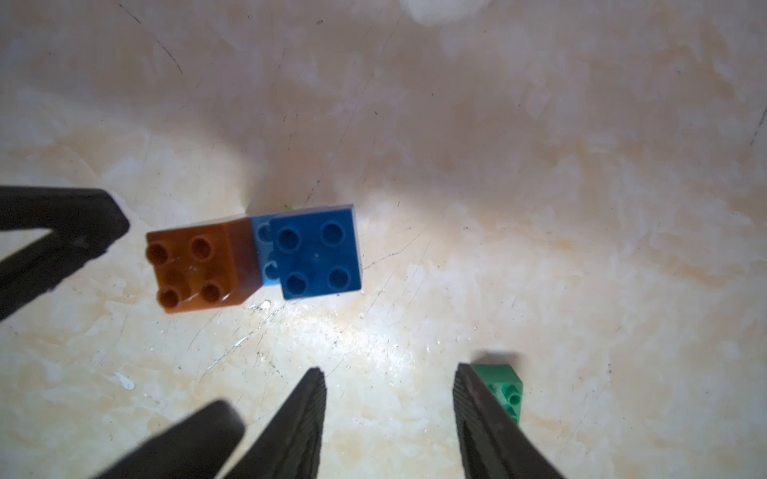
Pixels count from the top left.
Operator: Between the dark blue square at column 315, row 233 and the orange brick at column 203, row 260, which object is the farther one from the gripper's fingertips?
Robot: the orange brick
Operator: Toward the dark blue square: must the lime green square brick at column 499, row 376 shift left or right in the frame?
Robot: left
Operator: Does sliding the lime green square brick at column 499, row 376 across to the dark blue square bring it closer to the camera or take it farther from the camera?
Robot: closer
